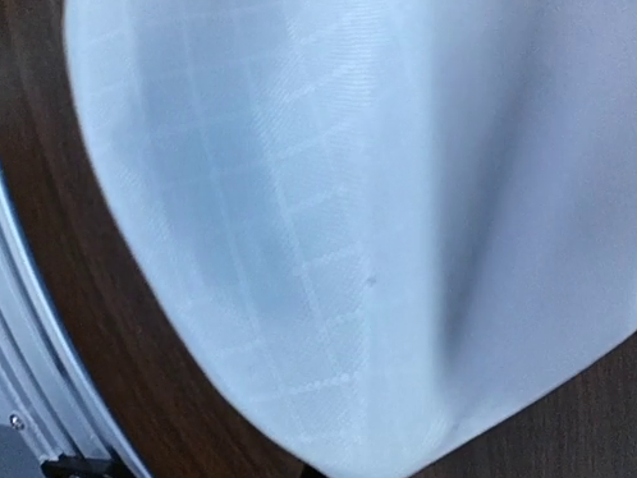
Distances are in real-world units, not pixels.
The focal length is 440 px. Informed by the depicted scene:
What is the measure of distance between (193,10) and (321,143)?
4.9 centimetres

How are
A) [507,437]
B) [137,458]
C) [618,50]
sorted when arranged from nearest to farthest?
[618,50] → [507,437] → [137,458]

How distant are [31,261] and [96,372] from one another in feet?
0.17

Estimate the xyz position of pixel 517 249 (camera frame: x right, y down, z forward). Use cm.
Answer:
(5.0, 0.3, 10.3)

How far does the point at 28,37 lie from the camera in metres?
0.12

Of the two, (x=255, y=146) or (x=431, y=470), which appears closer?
(x=255, y=146)

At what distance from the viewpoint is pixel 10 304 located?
158mm

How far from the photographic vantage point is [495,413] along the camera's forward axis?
0.11 meters

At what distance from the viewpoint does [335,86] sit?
3.92 inches

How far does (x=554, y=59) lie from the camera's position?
8.9 centimetres

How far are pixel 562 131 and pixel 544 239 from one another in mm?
28

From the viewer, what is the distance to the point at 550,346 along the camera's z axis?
105mm

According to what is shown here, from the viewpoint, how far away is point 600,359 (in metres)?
0.10

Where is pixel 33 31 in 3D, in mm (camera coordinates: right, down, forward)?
(-100, -71, 117)

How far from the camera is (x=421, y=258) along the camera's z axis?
0.352 ft

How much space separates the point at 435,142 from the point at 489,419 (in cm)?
8.0

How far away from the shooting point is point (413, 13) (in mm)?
90

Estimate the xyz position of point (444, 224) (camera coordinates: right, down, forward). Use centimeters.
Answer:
(3.1, -0.4, 10.4)

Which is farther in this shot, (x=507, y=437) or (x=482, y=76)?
(x=507, y=437)

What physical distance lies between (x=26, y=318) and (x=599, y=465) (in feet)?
0.76

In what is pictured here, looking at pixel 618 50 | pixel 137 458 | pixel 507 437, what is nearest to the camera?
pixel 618 50

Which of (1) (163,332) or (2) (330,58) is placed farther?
(1) (163,332)
